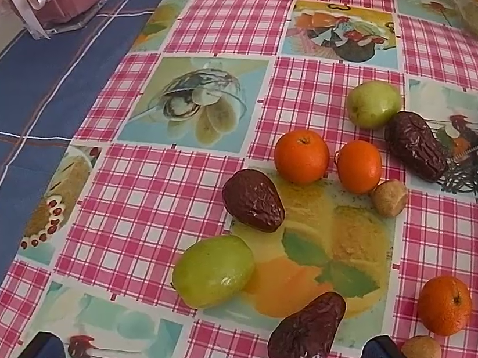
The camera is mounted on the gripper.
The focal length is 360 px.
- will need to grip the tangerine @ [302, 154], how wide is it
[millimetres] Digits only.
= 38
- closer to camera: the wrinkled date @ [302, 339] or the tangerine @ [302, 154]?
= wrinkled date
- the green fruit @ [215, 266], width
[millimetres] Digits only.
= 49
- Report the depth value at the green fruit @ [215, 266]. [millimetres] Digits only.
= 200
